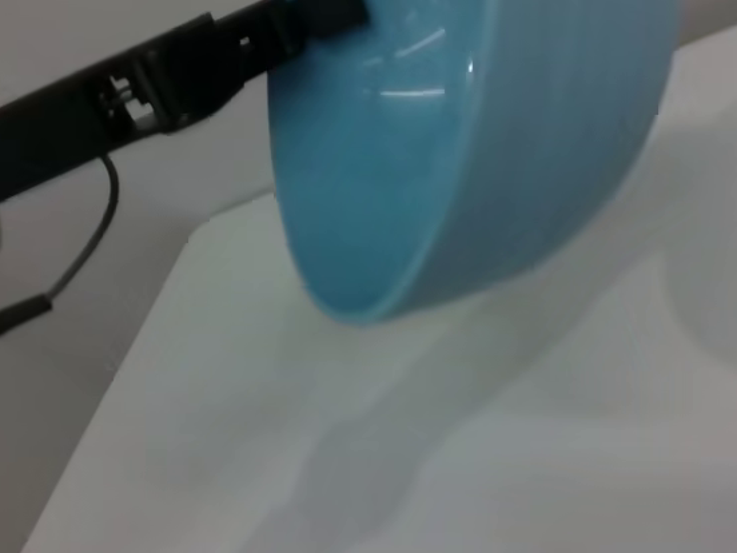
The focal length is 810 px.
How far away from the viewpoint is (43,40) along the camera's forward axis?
0.631m

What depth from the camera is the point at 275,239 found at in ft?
2.195

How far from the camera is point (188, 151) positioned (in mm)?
713

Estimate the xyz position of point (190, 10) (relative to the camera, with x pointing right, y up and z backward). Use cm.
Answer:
(-12.5, 18.8, -57.1)

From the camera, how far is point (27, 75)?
2.213ft

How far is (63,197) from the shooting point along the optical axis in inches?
32.24

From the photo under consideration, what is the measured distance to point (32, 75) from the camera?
673 mm

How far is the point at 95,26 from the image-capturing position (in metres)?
0.606

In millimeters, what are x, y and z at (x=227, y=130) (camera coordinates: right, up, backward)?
(-118, 122, -675)

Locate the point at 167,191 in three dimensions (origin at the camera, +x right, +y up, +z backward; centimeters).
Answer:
(-19.2, 8.1, -77.3)

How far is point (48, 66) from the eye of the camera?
658 mm

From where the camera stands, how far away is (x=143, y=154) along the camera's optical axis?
28.76 inches
